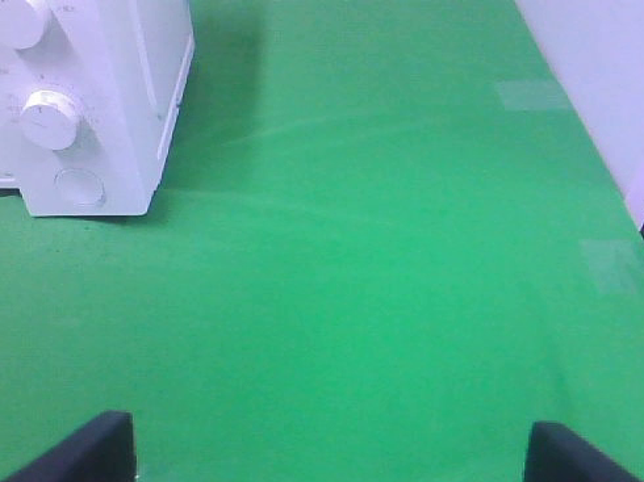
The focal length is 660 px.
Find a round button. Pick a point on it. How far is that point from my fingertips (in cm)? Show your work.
Where the fingertips would meet: at (337, 461), depth ≈ 12.0 cm
Round button: at (51, 118), depth ≈ 43.6 cm
Ahead = object depth - fingertip depth = 43.6 - 12.0 = 31.6 cm
Right of the fingertips ≈ -18.8 cm
Down from the fingertips ≈ -14.5 cm
Total distance = sqrt(ahead^2 + right^2 + down^2) = sqrt(31.6^2 + (-18.8)^2 + (-14.5)^2) = 39.5 cm
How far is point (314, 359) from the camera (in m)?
0.44
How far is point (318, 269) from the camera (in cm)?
49.9
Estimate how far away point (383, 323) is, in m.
0.46
